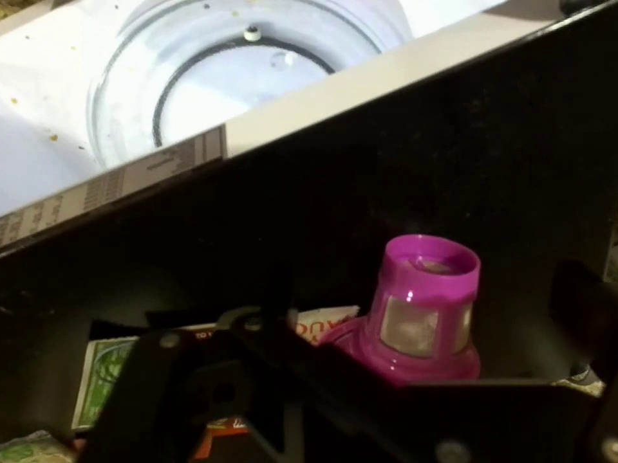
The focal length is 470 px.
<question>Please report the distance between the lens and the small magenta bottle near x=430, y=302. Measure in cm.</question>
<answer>Around 16.3 centimetres.</answer>
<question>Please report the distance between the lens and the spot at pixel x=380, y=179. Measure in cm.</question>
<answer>Around 16.6 centimetres.</answer>
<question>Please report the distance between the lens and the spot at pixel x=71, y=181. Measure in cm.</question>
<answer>Around 42.7 centimetres.</answer>
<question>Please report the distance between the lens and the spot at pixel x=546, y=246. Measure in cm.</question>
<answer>Around 21.2 centimetres.</answer>
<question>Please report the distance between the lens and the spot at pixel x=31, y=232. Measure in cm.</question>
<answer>Around 17.3 centimetres.</answer>
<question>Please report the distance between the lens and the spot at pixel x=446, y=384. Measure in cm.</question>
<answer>Around 9.7 centimetres.</answer>
